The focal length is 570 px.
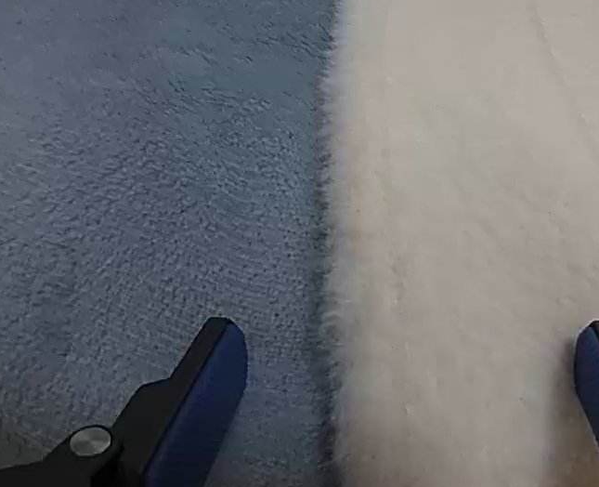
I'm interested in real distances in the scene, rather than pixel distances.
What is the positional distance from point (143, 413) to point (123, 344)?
0.031 m

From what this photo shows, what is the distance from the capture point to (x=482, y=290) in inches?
4.59

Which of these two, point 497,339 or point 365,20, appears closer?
point 497,339

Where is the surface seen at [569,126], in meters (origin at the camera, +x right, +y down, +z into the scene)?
(0.074, -0.032, 0.144)

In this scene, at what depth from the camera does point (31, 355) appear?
10.9 cm

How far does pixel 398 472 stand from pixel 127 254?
0.237 feet

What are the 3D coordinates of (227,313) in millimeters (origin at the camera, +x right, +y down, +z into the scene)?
(-15, 15, 120)

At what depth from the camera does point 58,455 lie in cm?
7.6

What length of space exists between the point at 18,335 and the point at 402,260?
8.4cm

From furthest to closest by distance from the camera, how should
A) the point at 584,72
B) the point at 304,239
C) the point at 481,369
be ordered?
the point at 584,72 > the point at 304,239 > the point at 481,369

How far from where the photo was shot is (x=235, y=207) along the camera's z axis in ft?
0.437

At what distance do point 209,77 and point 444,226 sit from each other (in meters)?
0.077

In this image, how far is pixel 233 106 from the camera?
5.88 inches

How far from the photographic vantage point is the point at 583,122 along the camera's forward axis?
0.146 metres

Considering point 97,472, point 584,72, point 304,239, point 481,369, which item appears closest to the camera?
point 97,472

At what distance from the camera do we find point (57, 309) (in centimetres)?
11.5

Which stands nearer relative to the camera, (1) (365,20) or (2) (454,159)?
(2) (454,159)

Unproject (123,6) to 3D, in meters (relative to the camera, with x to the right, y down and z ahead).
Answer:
(-0.058, -0.073, 0.166)

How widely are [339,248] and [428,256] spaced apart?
0.063 feet

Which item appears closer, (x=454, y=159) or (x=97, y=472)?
(x=97, y=472)

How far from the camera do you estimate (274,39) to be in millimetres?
165

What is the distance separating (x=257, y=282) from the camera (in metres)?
0.124

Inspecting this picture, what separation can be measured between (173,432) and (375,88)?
103 mm
